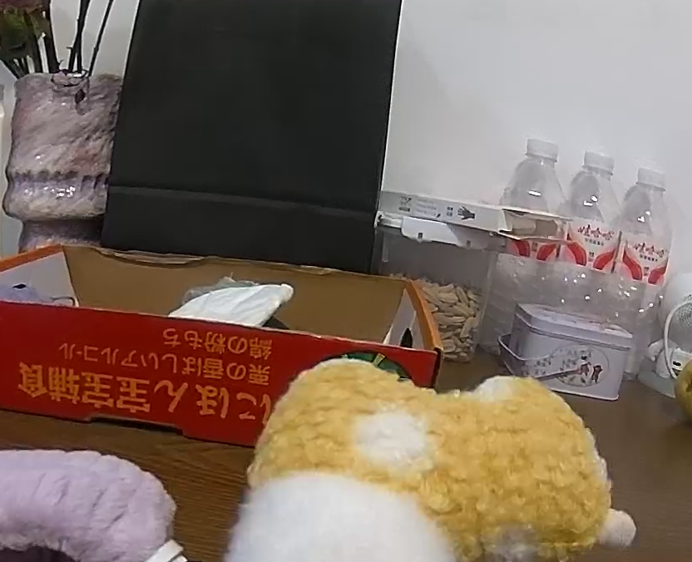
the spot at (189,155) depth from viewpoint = 21.5 in
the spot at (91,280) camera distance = 21.3 in
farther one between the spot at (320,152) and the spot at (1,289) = the spot at (320,152)
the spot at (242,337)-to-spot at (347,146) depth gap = 8.2 in
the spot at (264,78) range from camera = 20.8 in
